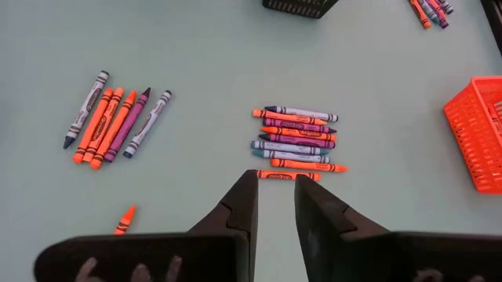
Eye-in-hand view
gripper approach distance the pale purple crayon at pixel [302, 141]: 18 cm
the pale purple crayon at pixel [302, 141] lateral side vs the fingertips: right
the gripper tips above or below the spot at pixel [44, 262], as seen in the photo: above
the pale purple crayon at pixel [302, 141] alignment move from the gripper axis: right 4 cm and down 5 cm
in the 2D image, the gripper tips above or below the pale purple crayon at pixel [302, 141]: below
